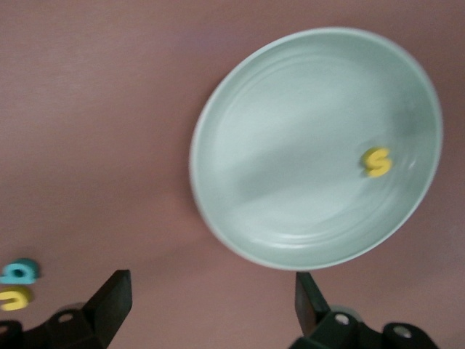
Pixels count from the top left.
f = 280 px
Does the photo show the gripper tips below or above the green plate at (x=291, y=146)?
below

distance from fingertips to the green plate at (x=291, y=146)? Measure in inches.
4.9in

